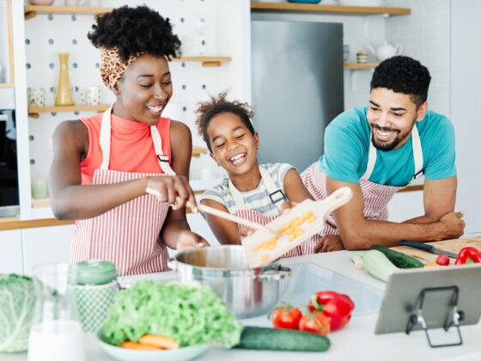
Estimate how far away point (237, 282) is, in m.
1.48
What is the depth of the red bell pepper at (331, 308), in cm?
147.4
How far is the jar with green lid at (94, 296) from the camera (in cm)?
143.9
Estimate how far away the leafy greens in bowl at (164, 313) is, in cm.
125.6
